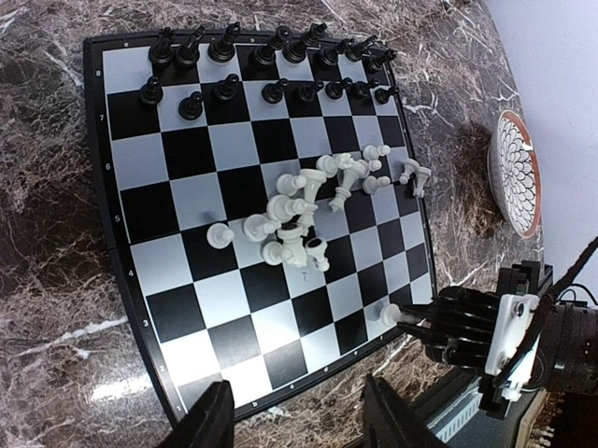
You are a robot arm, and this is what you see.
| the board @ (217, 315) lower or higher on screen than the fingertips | higher |
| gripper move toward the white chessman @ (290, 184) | left: 4 mm; up: 24 mm; forward: 147 mm |
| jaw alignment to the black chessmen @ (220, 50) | left: 51 mm; up: 117 mm |
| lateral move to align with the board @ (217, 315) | left: 50 mm |
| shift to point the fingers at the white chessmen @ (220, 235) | left: 43 mm; up: 7 mm |
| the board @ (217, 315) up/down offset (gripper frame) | down: 46 mm |
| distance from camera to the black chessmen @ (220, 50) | 195 mm |
